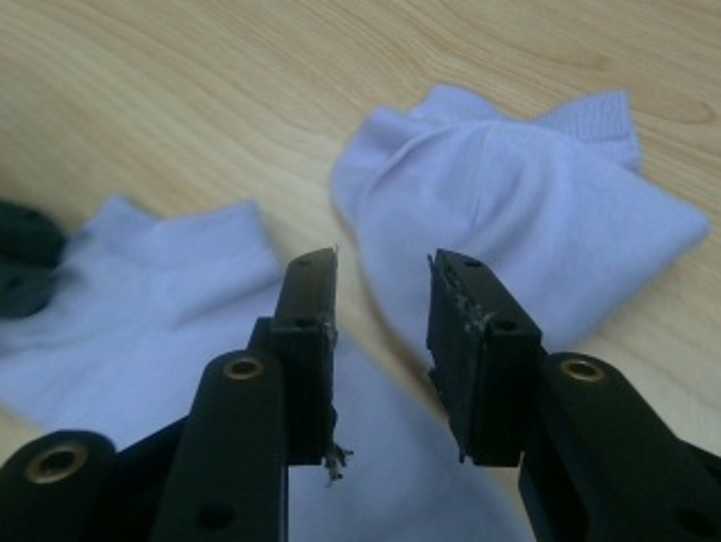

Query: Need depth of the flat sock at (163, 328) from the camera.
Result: approximately 146 millimetres
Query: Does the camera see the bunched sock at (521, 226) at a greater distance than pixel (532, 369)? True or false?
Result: true
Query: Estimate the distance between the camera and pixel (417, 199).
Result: approximately 157 millimetres
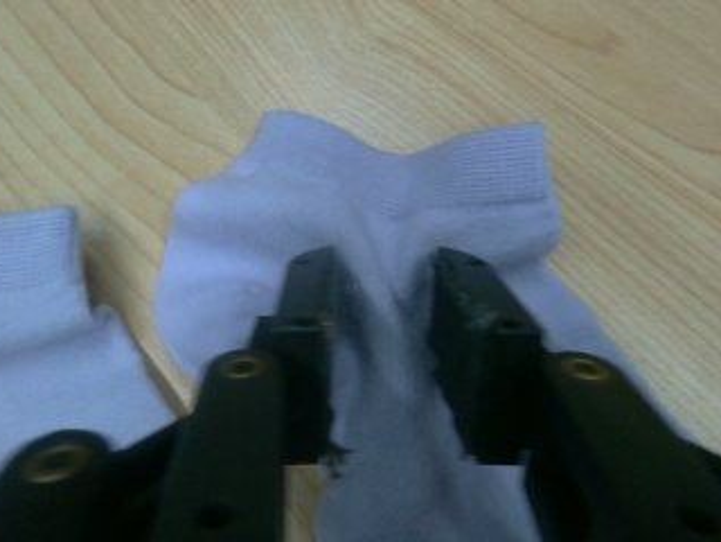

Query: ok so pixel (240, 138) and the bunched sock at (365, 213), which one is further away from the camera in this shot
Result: pixel (240, 138)
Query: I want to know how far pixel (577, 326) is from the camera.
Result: approximately 101 millimetres
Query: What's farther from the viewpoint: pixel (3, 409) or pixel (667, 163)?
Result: pixel (667, 163)
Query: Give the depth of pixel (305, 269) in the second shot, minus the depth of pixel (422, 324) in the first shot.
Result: -52 millimetres
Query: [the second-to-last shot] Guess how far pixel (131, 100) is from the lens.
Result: approximately 193 millimetres
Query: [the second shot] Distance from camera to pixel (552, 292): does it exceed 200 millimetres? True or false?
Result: false
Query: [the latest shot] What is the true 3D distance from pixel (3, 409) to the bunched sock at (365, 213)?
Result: approximately 88 millimetres
